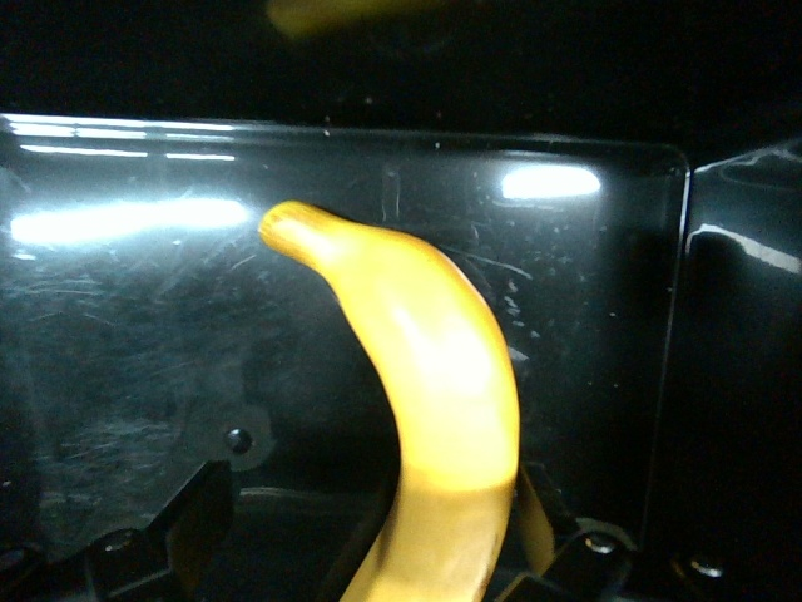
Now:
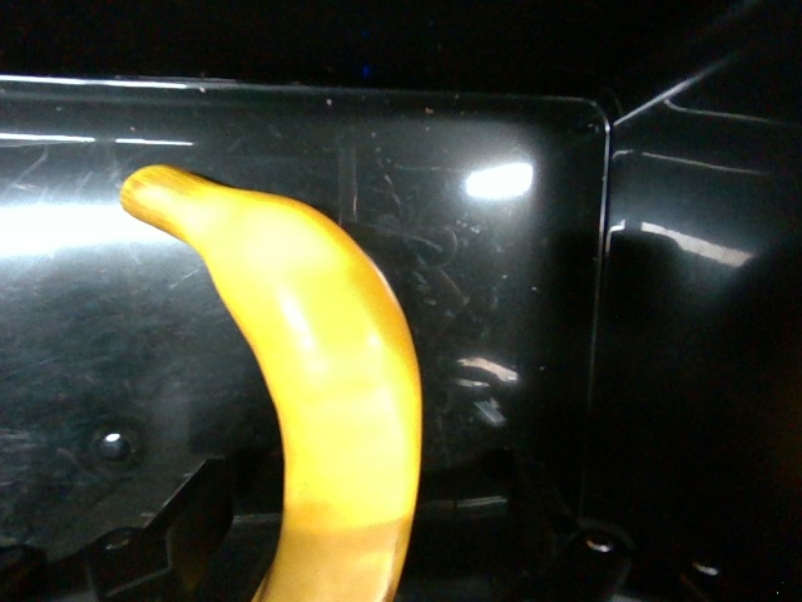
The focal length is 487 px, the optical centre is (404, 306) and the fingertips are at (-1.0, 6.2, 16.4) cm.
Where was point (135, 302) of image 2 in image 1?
[262, 317]
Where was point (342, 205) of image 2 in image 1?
[444, 236]
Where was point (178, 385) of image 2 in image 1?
[296, 388]
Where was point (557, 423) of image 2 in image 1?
[626, 434]
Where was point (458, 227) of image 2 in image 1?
[546, 258]
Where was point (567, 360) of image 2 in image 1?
[638, 379]
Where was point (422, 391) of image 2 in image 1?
[519, 406]
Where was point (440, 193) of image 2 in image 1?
[532, 228]
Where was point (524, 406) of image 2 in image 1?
[597, 419]
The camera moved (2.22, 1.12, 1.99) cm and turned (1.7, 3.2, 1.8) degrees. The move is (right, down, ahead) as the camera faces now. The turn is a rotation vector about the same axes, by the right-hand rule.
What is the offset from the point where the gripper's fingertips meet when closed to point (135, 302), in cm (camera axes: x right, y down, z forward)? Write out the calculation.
In image 1: (262, 317)
Lens distortion: small
With the camera's turn undone = (262, 317) rotated by (-1.7, -3.2, -1.8) degrees = (232, 337)
Shift in x = 232 - 135 = 97 px
Pixels from centre = 232 - 404 = -172 px
Depth = (focal length * move right - pixels from centre * move ahead) / shift = (487 * 2.22 - (-172) * 1.99) / 97 = (1081.14 - (-342.28)) / 97 = 1423.42 / 97 = 14.7 cm
Right of the camera = (x - centre x) * depth / focal length = (135 - 404) * 14.7 / 487 = -8.1 cm
Down from the camera = (y - centre y) * depth / focal length = (302 - 306) * 14.7 / 487 = -0.1 cm
From the fingertips = (right, down, depth) - fingertips = (-8.1, -0.1, 14.7) - (-1.0, 6.2, 16.4) = (-7.1, -6.3, -1.7) cm
Would the fingertips close on that exact spot? no
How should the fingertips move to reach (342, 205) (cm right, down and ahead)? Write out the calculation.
In image 1: (444, 236)
Lens distortion: small
With the camera's turn undone = (444, 236) rotated by (-1.7, -3.2, -1.8) degrees = (415, 250)
Shift in x = 415 - 342 = 73 px
Pixels from centre = 415 - 404 = 11 px
Depth = (focal length * move right - pixels from centre * move ahead) / shift = (487 * 2.22 - 11 * 1.99) / 73 = (1081.14 - 21.89) / 73 = 1059.25 / 73 = 14.5 cm
Right of the camera = (x - centre x) * depth / focal length = (342 - 404) * 14.5 / 487 = -1.8 cm
Down from the camera = (y - centre y) * depth / focal length = (205 - 306) * 14.5 / 487 = -3.0 cm
From the fingertips = (right, down, depth) - fingertips = (-1.8, -3.0, 14.5) - (-1.0, 6.2, 16.4) = (-0.8, -9.2, -1.9) cm
Would the fingertips close on that exact spot? no
